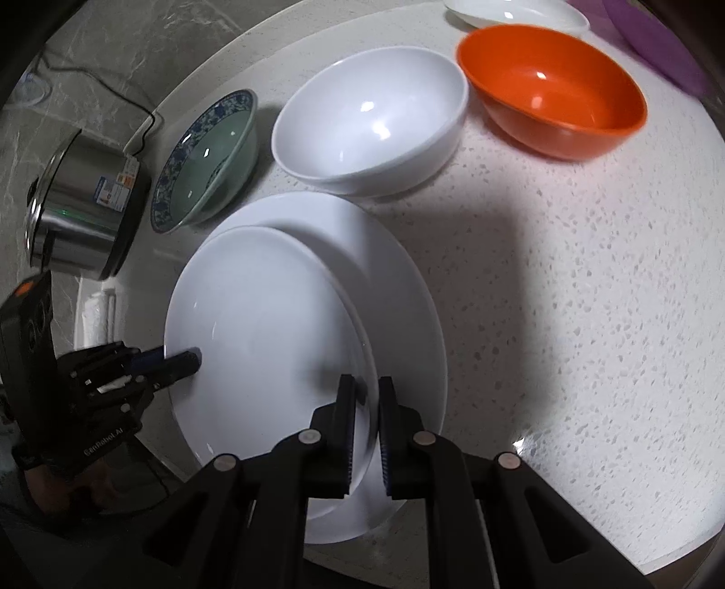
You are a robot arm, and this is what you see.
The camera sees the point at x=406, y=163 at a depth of 10 cm.
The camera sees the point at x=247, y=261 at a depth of 15 cm.
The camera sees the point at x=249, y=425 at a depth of 16 cm.
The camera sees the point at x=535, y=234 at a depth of 12 cm.
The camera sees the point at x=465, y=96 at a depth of 9 cm.
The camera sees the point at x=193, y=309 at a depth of 16 cm.
